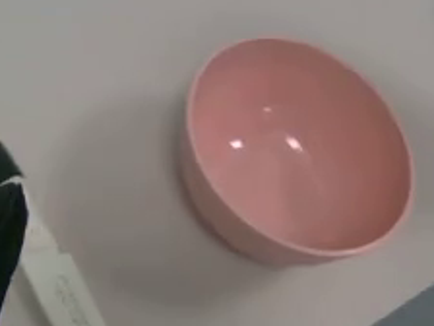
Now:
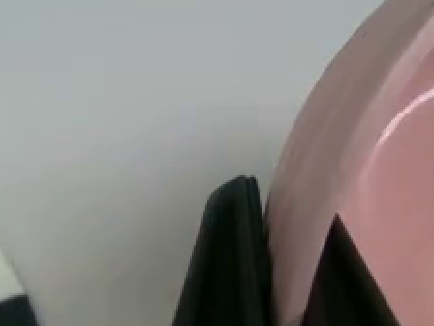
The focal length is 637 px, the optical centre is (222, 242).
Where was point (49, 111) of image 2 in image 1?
[146, 90]
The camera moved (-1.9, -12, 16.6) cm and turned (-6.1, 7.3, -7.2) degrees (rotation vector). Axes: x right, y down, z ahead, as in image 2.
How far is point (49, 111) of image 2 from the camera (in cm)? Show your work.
Match in image 1: (146, 90)
Lens distortion: small
With the camera's turn undone = (146, 90) rotated by (6.1, -7.3, 7.2) degrees = (84, -2)
Shift in y = -2 - 111 = -113 px
Pixels from centre = -2 - 242 = -244 px
Depth = (focal length * move down - pixels from centre * move ahead) / shift = (637 * (-12) - (-244) * 16.6) / (-113) = (-7644 - (-4050.4)) / (-113) = -3593.6 / (-113) = 31.8 cm
